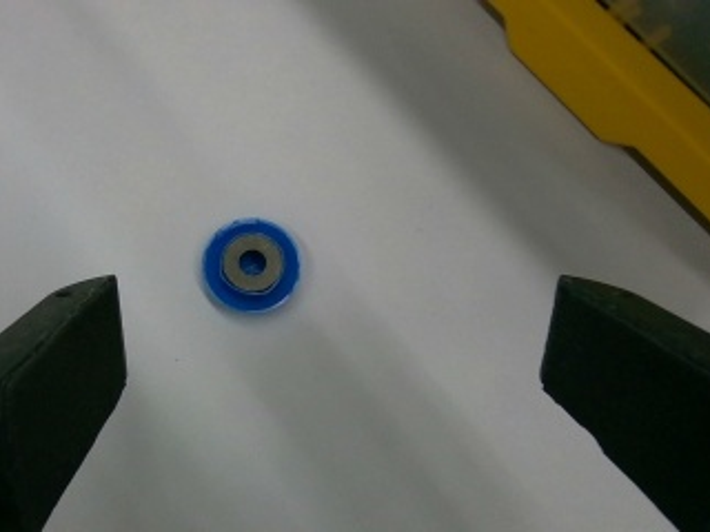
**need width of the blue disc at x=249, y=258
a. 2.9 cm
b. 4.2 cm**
a

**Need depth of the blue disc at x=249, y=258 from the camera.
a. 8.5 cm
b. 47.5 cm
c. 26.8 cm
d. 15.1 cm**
d

